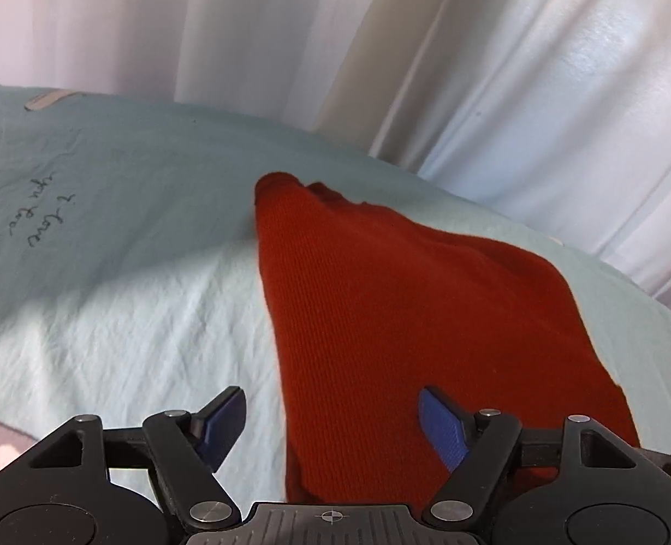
Question: Give me the depth of the point at (629, 257). (in centimetres) Round it.
Answer: 57

Question: How far is the pale blue bed sheet at pixel (111, 305) from where the picture was taken (centimetres)? Round it.
Answer: 22

Question: please estimate depth for the point at (320, 63)
(in centimetres) Round it.
Answer: 40

Question: What's the distance from my viewpoint to the point at (152, 253) (centimetres)? Round it.
Answer: 26

Question: So how far away from us is the point at (564, 127) in this picture (centimetres)? Round it.
Answer: 44

Question: How far is the point at (43, 1) from me, looking through this camera (centimetres)? Round it.
Answer: 30

